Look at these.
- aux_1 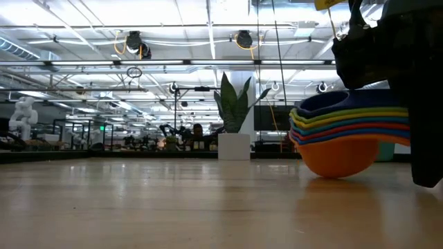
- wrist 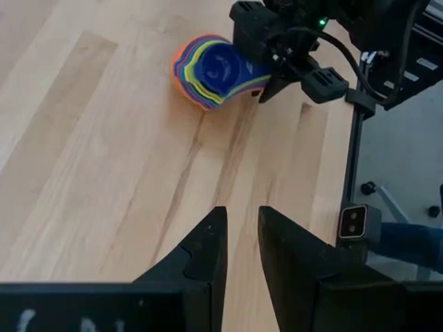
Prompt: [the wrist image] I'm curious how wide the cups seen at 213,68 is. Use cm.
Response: 8.9

